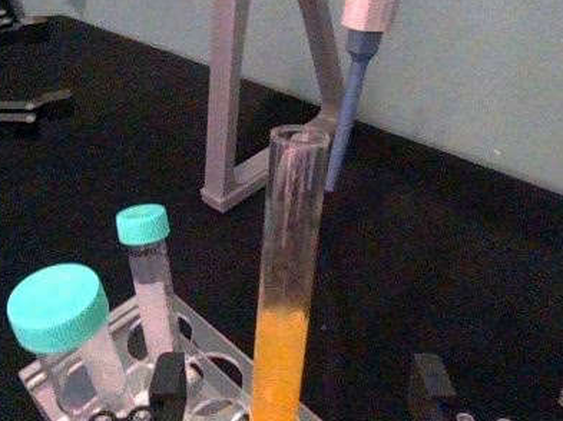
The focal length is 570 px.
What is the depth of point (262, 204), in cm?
44.2
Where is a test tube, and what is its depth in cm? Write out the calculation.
Pixel: (284, 320)
Edge pixels: (258, 301), (310, 307)
Apparent span = √((310 − 258)² + (307 − 301)²) = 52 px
Physical span ≈ 1.8 cm
Depth = focal length × physical span / apparent span = 570 × 1.8 / 52 = 19.7 cm
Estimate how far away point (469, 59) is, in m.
0.430
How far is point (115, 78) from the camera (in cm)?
65.0
